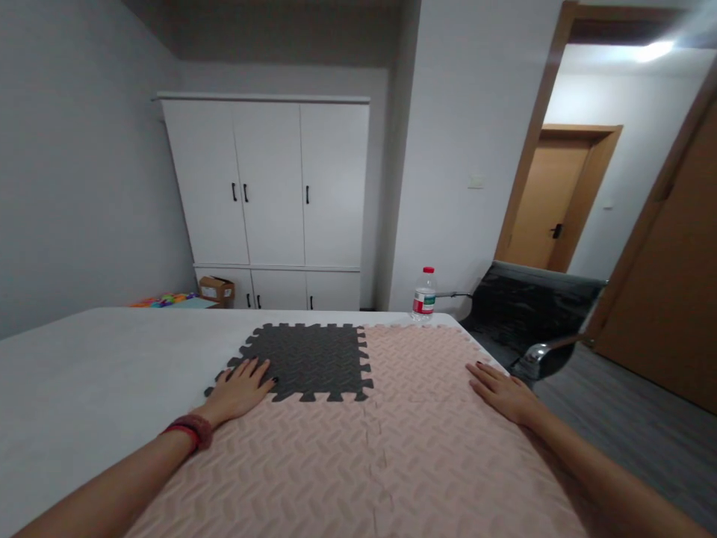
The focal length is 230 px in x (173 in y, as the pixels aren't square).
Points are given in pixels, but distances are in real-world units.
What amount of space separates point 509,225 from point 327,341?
1448mm

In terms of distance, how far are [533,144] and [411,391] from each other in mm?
1550

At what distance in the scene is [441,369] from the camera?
0.516m

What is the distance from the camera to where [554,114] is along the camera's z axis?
2624mm

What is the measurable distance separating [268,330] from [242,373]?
21.9 centimetres

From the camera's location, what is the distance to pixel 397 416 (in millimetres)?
389

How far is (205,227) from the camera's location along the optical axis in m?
1.468

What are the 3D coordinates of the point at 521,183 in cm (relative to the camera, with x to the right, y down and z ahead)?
(90.5, -63.4, 130.5)

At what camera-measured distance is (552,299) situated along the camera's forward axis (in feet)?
3.383

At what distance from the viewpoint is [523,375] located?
0.768 meters

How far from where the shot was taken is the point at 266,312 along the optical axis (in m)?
0.799

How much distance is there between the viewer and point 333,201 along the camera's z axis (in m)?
1.351

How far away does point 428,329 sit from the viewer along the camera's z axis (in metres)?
0.697

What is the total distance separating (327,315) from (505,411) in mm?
536

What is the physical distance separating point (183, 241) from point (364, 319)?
1.450 meters

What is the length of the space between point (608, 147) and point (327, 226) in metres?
3.185

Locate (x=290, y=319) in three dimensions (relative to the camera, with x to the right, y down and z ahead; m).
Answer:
(-0.218, 0.212, 0.743)

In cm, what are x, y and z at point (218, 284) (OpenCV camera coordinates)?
(-88.4, 12.5, 144.4)
